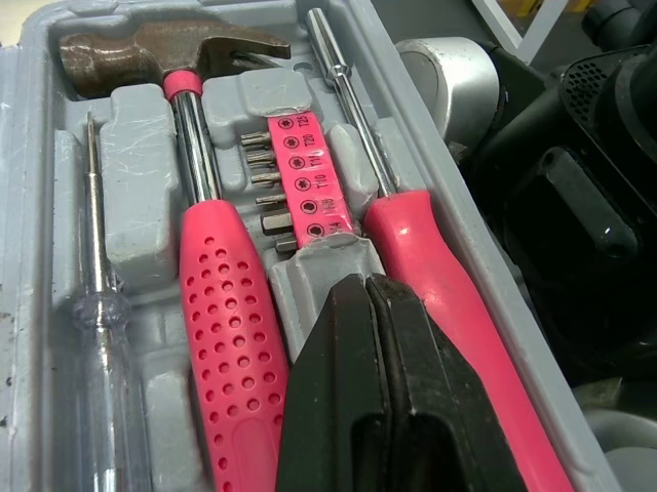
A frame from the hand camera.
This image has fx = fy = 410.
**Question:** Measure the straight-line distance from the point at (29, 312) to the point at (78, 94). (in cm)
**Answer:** 7.5 cm

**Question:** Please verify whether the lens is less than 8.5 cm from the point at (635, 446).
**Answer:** No

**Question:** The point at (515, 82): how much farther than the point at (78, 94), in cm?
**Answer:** 12.9 cm

